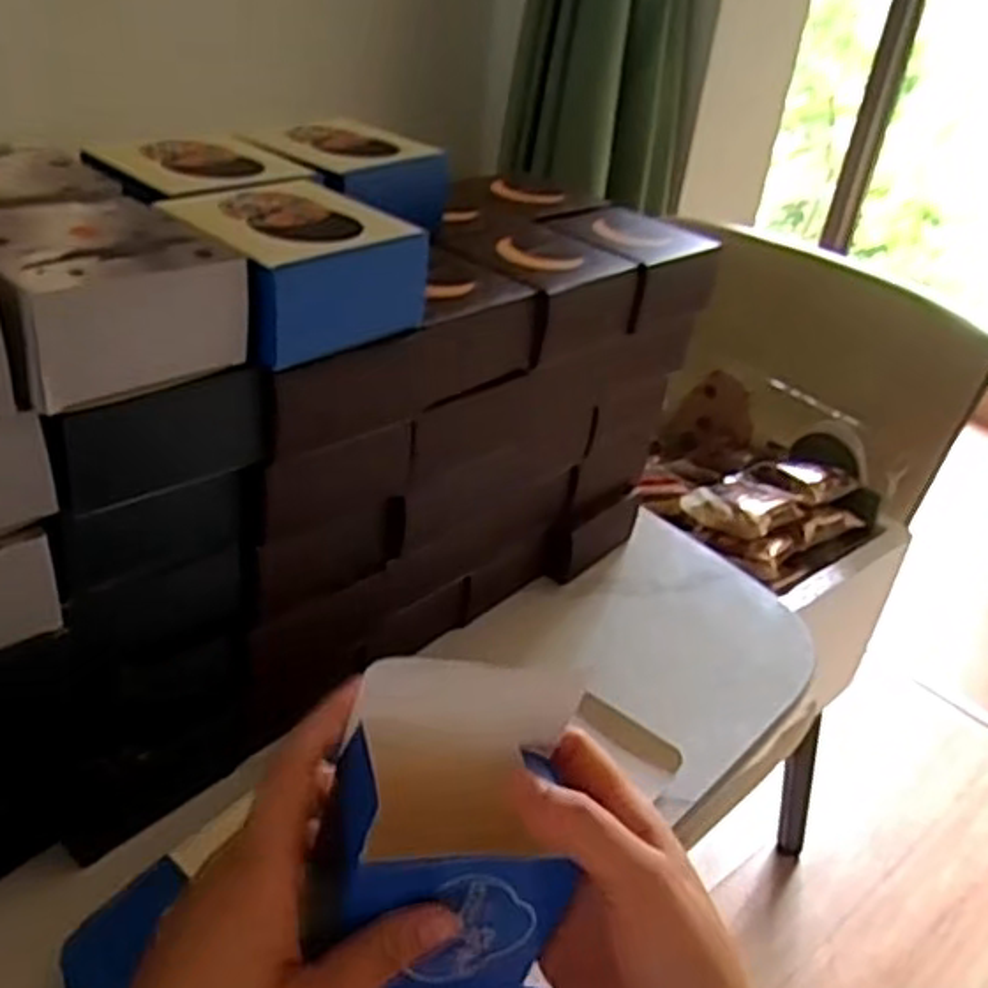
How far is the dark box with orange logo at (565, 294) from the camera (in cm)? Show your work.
Opposite edges: (441, 232), (626, 332)
Actual span: about 12.4 cm
Apparent span = sqrt((626 - 441)^2 + (332 - 232)^2) = 210 px
Focal length: about 980 px
Distance from the camera = focal length * actual span / apparent span = 980 * 12.4 / 210 = 57.9 cm
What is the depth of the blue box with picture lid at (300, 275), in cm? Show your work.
Opposite edges: (157, 206), (422, 319)
Actual span: about 12.7 cm
Apparent span = sqrt((422 - 157)^2 + (319 - 206)^2) = 288 px
Distance from the camera = focal length * actual span / apparent span = 980 * 12.7 / 288 = 43.2 cm
